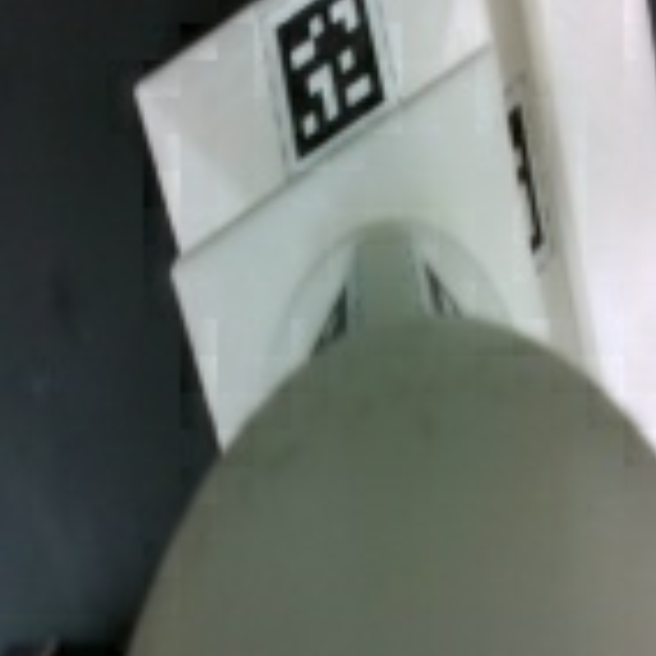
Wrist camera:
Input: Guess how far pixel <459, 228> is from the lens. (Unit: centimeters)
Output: About 11.9 centimeters
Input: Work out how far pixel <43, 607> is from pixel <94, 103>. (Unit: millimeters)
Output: About 82 millimeters
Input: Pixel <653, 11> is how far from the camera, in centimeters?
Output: About 17.2 centimeters
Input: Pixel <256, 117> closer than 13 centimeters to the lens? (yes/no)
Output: No
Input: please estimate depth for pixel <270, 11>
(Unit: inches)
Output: About 6.6 inches
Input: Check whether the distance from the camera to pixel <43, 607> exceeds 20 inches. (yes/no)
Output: No
